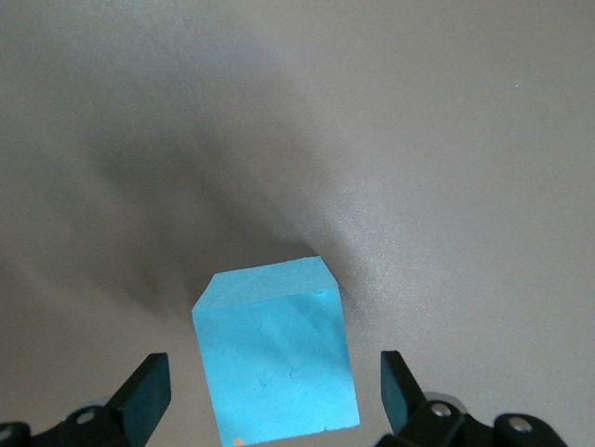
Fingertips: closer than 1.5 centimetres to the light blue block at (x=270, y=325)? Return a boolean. false
